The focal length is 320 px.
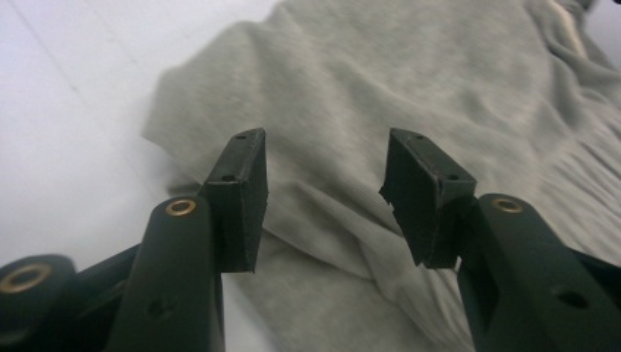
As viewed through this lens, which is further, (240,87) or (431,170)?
(240,87)

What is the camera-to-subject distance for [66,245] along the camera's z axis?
0.130 metres

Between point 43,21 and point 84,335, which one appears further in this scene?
point 43,21

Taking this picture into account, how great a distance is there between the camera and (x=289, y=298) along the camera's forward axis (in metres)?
0.133

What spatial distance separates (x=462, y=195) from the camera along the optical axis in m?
0.071

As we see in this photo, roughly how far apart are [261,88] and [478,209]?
9.2cm

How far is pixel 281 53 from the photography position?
13.3cm

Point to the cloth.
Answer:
(440, 88)

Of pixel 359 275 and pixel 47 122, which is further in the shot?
pixel 47 122

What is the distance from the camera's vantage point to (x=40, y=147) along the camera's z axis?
14.0 cm

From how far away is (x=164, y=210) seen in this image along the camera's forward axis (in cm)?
7.1

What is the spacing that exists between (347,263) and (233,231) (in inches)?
2.17

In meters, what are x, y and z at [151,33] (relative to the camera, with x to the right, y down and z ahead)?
(-0.085, -0.076, 0.168)

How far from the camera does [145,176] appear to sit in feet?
0.473

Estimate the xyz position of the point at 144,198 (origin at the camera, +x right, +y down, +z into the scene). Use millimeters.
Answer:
(-74, 10, 141)

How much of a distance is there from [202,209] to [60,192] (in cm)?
10.6

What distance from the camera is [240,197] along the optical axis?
7.3cm

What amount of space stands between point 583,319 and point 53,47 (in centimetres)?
21.8
